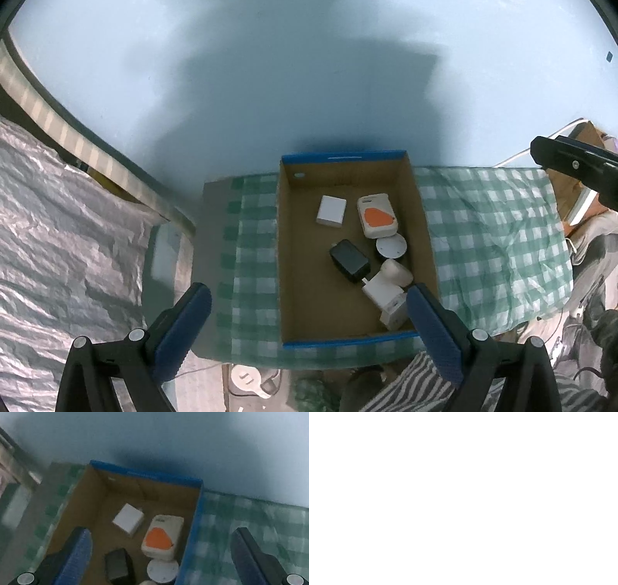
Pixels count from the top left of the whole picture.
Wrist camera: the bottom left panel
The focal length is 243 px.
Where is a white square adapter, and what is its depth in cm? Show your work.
Location: (129, 520)
Edges: (121, 529), (136, 508)
Apparent size = √((136 − 121)² + (529 − 508)²) = 26 px
Real size ≈ 5.1 cm
Distance from the camera = focal length × real size ÷ apparent size = 243 × 5.1 ÷ 26 = 47.7 cm
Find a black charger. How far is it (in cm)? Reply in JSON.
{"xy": [119, 566], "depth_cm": 40.0}
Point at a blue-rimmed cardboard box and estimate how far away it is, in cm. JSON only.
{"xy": [146, 474], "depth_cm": 43.7}
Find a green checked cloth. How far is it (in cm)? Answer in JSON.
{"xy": [297, 561], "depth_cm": 39.5}
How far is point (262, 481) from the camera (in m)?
0.43
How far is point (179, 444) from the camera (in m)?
0.42
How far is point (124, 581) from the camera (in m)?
0.39
